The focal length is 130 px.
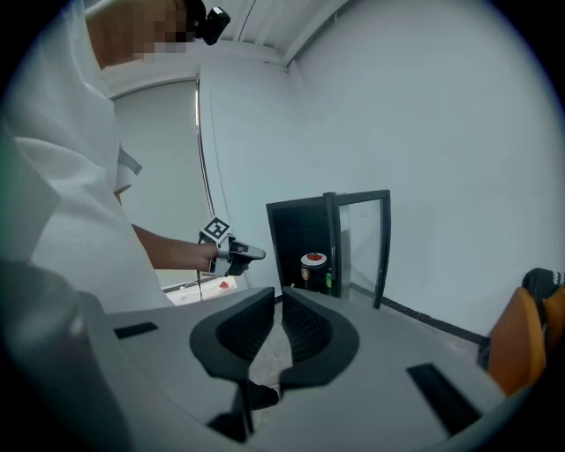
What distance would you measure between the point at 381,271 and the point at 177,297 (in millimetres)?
1659

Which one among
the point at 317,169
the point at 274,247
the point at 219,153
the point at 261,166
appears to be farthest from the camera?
the point at 317,169

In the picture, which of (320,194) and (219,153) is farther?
(320,194)

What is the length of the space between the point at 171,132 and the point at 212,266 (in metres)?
1.339

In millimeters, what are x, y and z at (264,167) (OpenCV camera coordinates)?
(-161, -499, 1109)

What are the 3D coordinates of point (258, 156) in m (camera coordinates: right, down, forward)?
(-0.214, -0.586, 1.075)

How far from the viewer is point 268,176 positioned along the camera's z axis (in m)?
1.136

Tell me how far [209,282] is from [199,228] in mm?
552

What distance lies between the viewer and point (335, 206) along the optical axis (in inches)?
19.07

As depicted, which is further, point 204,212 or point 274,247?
point 204,212

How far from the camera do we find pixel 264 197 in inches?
44.94

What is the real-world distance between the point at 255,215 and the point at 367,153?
1.038m

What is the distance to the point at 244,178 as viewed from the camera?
1.052 meters

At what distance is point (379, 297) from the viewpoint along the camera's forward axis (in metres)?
0.702

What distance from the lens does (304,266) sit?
0.772m

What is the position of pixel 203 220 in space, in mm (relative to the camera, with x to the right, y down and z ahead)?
(-702, -35, 1079)

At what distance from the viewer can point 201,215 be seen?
1.069 meters

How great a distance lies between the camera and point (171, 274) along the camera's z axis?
1057 millimetres

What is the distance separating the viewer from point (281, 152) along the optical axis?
115.4cm

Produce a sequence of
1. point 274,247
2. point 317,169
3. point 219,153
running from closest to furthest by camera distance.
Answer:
1. point 274,247
2. point 219,153
3. point 317,169

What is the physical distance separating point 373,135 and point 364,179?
348 mm

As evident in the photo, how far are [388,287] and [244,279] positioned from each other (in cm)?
129.7

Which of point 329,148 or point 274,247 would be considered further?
point 329,148
